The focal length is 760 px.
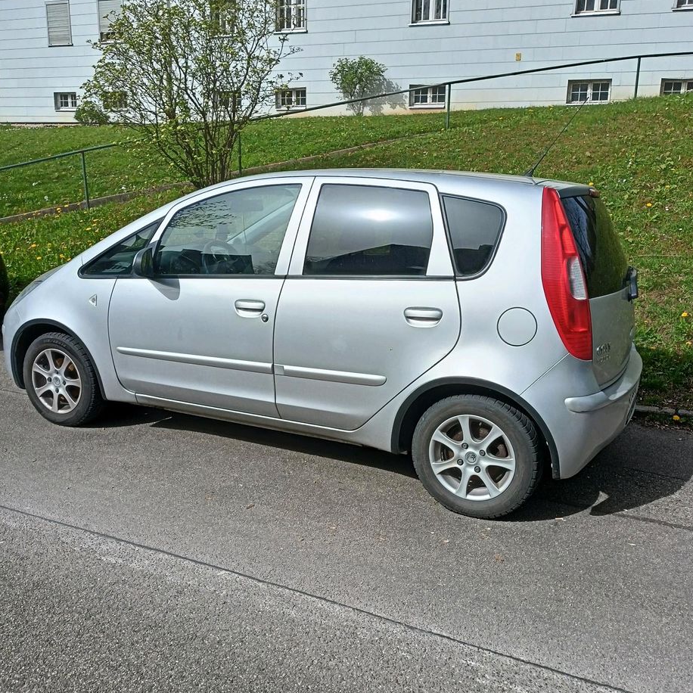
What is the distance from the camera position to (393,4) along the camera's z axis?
2174 centimetres

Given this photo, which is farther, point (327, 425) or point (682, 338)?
point (682, 338)

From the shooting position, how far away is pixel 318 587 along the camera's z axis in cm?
329

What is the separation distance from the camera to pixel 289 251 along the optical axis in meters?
4.23

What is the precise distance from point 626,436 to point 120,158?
44.1ft

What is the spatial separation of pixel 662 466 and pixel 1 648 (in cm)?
358

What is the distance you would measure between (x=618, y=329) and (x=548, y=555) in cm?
124

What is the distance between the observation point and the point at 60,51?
26.6 m

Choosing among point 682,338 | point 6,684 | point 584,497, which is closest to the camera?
point 6,684

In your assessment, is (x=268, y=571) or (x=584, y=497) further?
(x=584, y=497)

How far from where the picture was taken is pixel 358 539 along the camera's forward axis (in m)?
3.69

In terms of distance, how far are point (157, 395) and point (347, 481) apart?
4.49 feet

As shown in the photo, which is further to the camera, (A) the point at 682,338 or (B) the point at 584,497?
(A) the point at 682,338

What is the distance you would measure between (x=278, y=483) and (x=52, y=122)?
26.5m

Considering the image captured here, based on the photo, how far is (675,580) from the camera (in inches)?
130

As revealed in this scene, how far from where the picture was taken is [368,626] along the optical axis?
3.02 metres

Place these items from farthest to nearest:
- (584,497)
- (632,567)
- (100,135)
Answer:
(100,135)
(584,497)
(632,567)

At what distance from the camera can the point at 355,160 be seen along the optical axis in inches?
529

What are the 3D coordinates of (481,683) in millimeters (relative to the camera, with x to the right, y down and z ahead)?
(481, 1201, 2707)

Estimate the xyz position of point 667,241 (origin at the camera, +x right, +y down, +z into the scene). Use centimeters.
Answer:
(342, -112, 808)

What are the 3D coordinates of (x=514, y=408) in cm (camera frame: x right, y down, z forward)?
(83, 30, 373)

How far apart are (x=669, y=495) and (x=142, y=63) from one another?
8.32 meters

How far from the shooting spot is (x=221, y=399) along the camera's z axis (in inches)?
179
